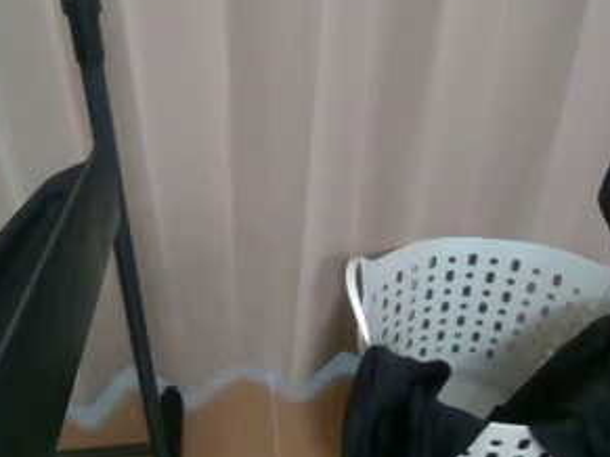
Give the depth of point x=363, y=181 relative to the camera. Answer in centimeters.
104.2 centimeters
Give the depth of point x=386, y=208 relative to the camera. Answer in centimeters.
107.7 centimeters
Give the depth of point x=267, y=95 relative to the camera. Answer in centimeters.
92.9 centimeters
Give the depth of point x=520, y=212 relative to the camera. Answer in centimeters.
109.8 centimeters
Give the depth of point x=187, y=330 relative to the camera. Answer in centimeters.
115.8 centimeters
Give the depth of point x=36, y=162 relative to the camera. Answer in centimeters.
92.5 centimeters
